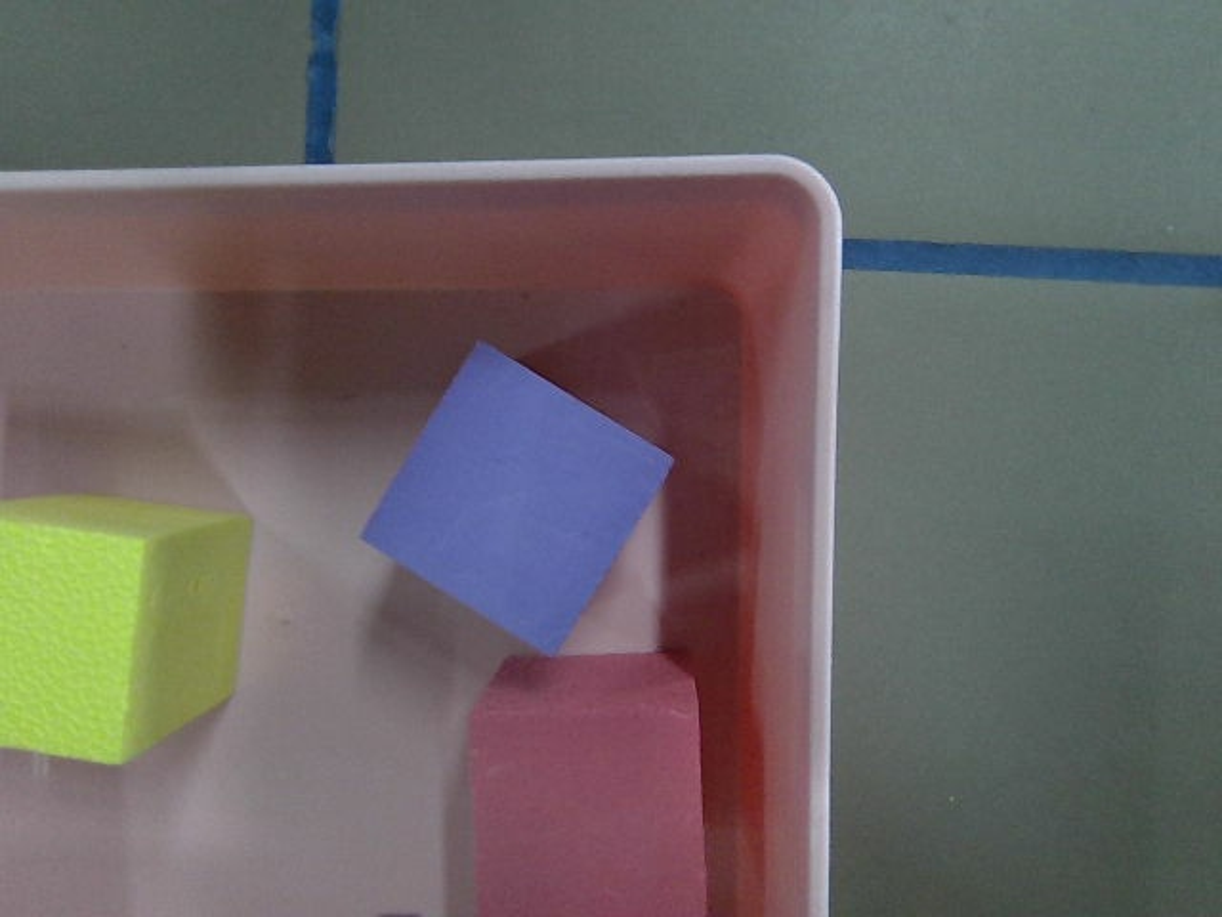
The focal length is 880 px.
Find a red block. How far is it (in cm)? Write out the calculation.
Pixel: (583, 740)
Opposite edges: (475, 791), (700, 784)
Span in pixels = sqrt((700 - 475)^2 + (791 - 784)^2) = 225 px
Real span ≈ 5.9 cm
Distance from the camera = focal length * real span / span in pixels = 880 * 5.9 / 225 = 23.1 cm
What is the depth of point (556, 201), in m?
0.202
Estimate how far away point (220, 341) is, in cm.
29.5
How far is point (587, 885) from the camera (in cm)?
23.2
